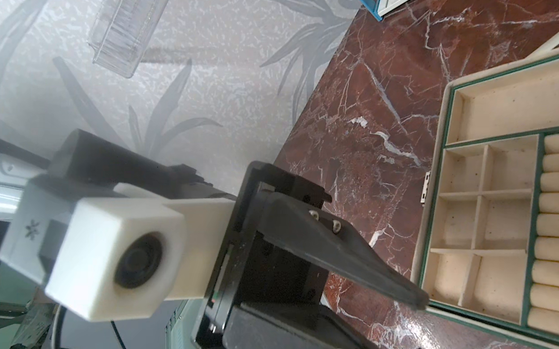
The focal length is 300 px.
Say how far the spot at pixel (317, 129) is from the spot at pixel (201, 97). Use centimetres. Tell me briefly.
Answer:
Straight line: 27.9cm.
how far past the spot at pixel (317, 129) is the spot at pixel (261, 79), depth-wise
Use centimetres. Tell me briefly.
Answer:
The gap is 11.1cm.
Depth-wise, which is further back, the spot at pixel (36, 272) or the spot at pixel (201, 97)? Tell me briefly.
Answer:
the spot at pixel (201, 97)
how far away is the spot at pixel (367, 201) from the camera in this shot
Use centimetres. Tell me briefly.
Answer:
That's 43.8cm.
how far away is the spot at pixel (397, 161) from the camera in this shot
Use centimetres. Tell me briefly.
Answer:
41.7cm from the camera.
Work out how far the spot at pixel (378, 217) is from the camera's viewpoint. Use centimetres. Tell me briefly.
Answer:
It's 41.0cm away.
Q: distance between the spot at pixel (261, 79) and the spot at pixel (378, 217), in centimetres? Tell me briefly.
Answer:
Estimated: 46.1cm.
